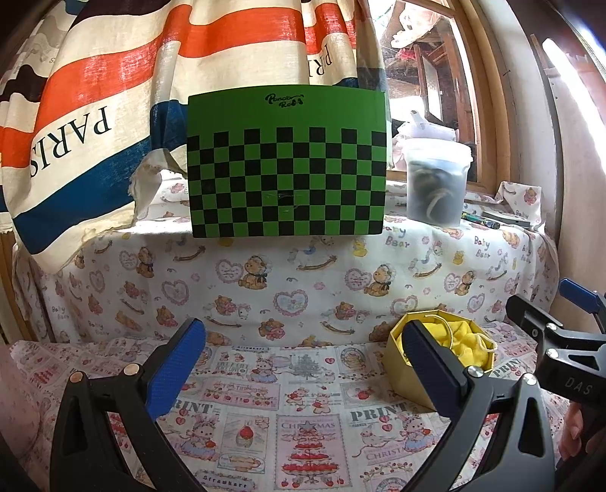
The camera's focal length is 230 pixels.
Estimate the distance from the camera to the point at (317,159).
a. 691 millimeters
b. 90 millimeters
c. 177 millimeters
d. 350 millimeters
c
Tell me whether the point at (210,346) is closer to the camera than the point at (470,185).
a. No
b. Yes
b
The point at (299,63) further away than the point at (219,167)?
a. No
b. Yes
b
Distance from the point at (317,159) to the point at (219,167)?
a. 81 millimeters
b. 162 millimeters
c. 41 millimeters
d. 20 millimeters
a
